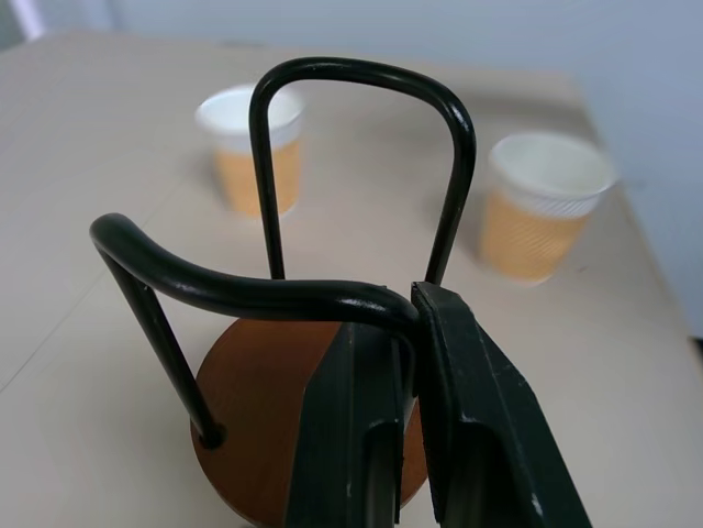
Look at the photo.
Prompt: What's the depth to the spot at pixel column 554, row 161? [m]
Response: ~0.290 m

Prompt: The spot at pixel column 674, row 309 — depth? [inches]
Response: ~11.6 in

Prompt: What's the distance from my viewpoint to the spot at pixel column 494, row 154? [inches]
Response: ~11.0 in

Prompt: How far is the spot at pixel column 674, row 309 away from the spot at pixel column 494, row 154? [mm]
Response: ~168 mm

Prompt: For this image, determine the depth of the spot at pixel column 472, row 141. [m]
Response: ~0.110 m

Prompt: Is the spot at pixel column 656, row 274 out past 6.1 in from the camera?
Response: Yep

